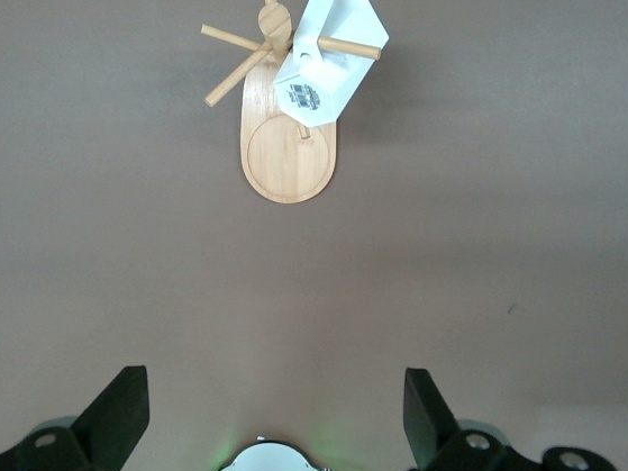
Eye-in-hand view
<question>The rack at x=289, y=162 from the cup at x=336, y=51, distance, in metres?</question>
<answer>0.285</answer>
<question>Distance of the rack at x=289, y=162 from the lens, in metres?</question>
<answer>0.631</answer>
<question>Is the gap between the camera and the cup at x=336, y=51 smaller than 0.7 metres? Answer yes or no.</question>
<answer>Yes</answer>
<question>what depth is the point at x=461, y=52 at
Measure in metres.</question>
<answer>0.606</answer>
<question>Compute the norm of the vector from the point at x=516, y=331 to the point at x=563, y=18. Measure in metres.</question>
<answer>0.464</answer>
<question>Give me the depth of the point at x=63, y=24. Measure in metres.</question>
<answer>0.593</answer>
